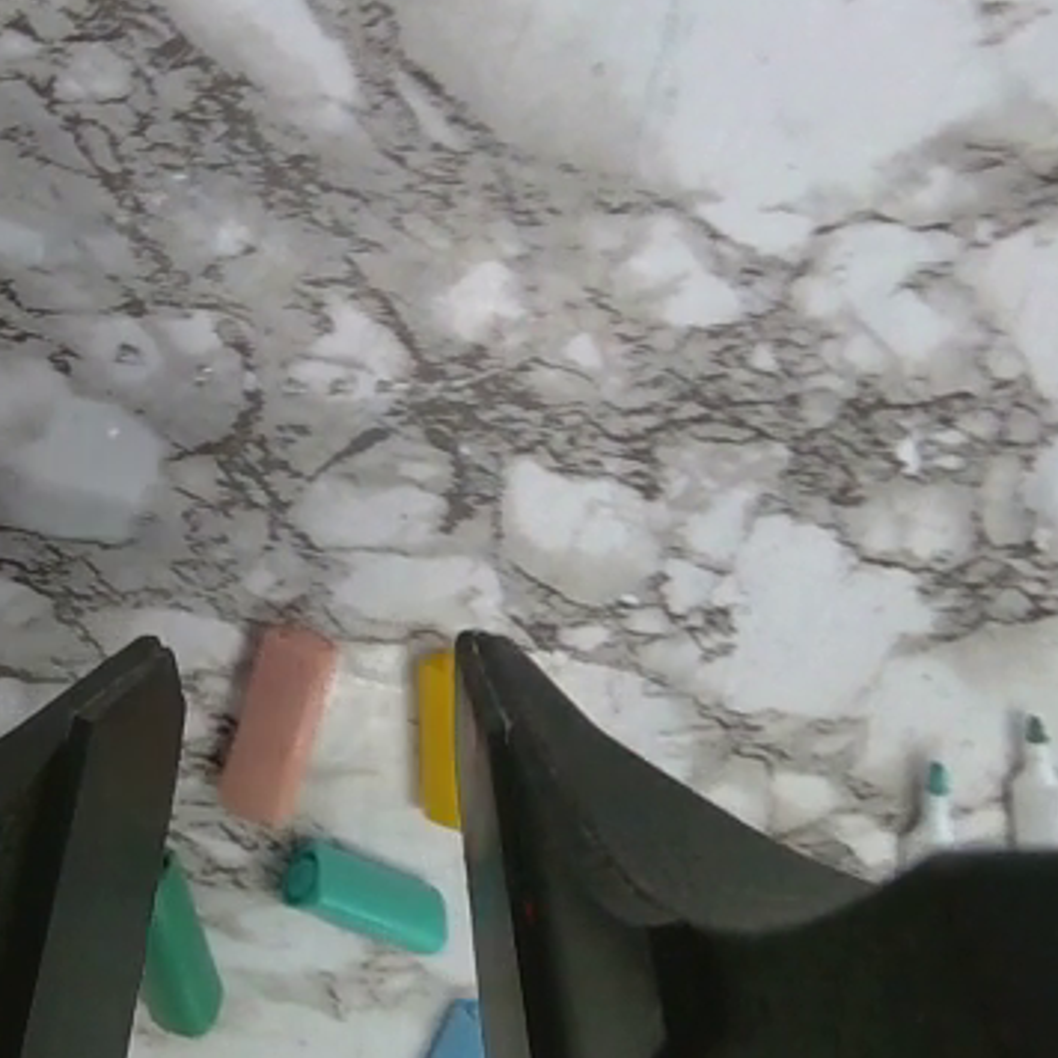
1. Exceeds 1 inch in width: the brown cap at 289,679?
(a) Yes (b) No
b
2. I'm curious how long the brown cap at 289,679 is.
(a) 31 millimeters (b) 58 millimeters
a
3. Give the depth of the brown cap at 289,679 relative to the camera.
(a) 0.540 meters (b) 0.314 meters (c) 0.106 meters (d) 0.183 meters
d
